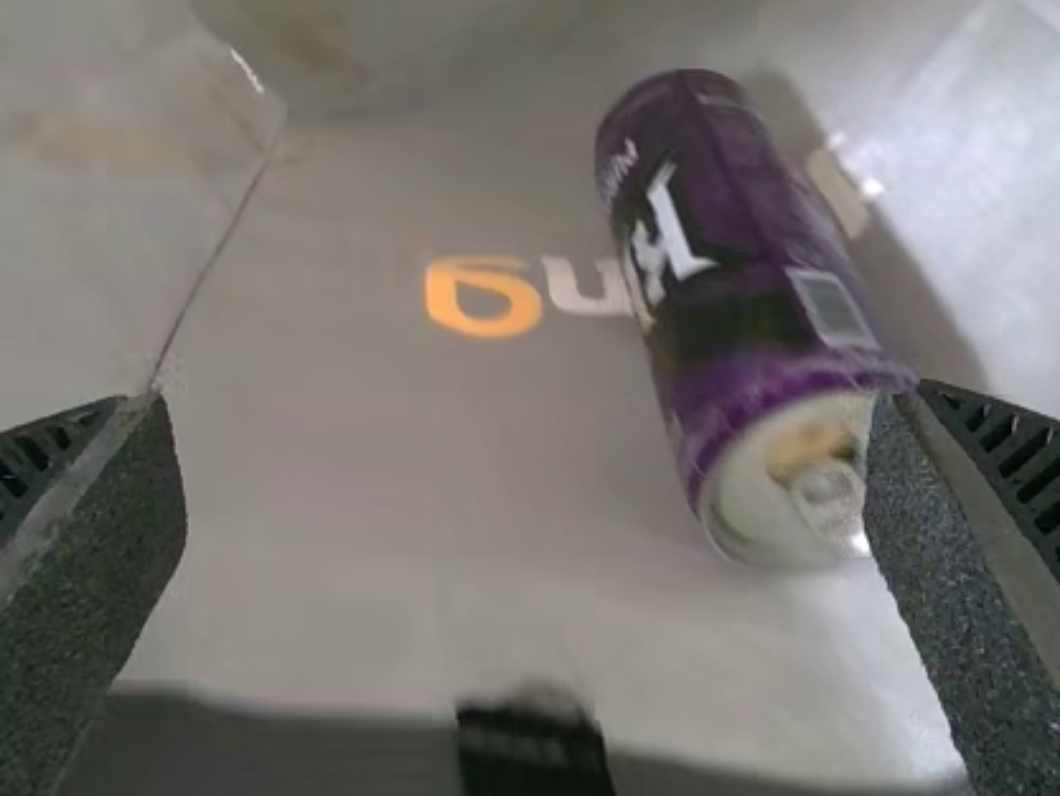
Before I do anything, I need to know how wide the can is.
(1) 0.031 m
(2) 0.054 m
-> (2) 0.054 m
